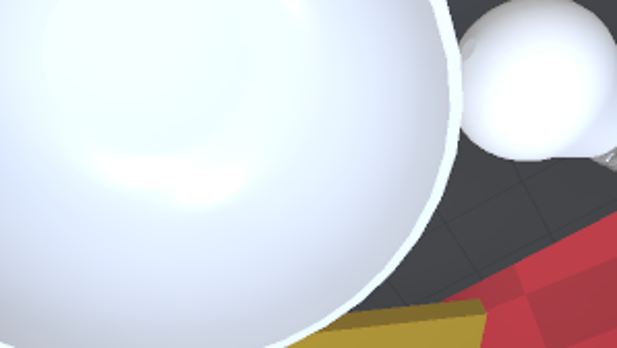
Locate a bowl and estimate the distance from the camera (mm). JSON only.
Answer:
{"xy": [123, 102], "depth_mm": 213}

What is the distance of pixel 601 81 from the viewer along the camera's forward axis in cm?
19.1

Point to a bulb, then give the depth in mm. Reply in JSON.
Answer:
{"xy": [566, 94], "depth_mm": 188}

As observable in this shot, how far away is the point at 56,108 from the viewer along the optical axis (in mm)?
210

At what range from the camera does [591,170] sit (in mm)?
262

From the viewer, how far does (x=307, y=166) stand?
22.1 centimetres

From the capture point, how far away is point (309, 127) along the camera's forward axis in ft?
0.716

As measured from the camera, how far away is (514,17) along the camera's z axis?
19.5cm

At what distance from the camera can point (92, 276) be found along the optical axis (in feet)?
0.713

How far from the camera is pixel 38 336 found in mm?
198
